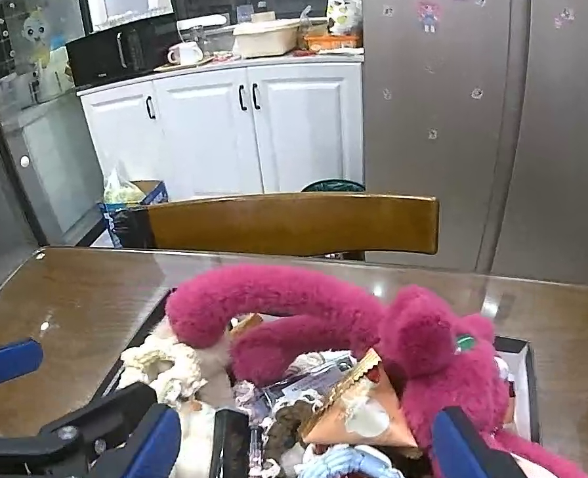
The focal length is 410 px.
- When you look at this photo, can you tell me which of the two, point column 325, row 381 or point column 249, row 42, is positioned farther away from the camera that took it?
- point column 249, row 42
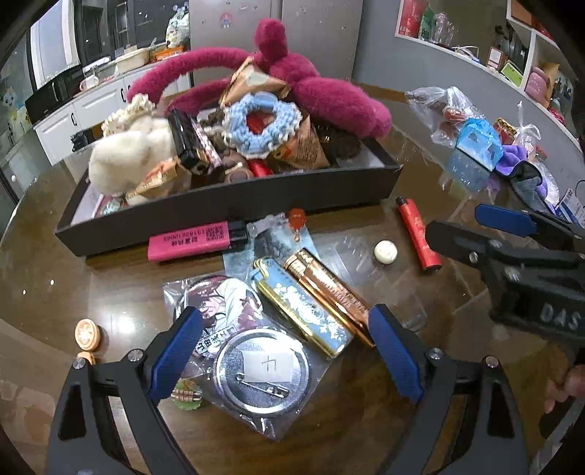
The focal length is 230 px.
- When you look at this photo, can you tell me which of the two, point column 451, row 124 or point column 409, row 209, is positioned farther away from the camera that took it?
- point column 451, row 124
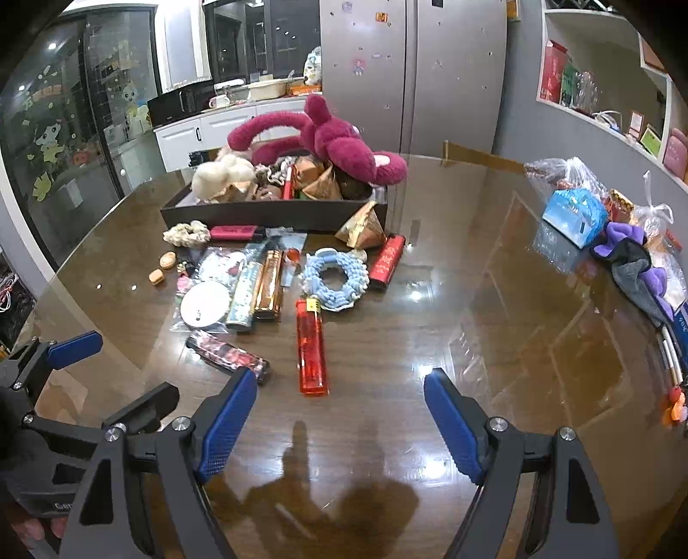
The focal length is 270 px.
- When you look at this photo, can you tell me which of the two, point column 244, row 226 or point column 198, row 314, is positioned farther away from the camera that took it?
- point column 244, row 226
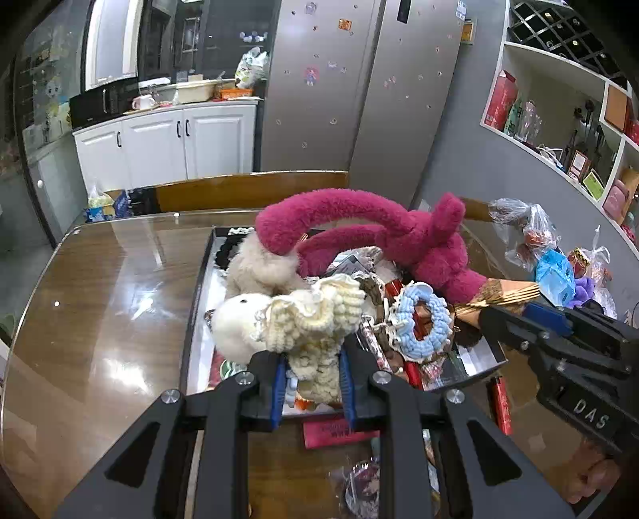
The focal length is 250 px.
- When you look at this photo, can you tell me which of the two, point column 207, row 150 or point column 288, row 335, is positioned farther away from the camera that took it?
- point column 207, row 150
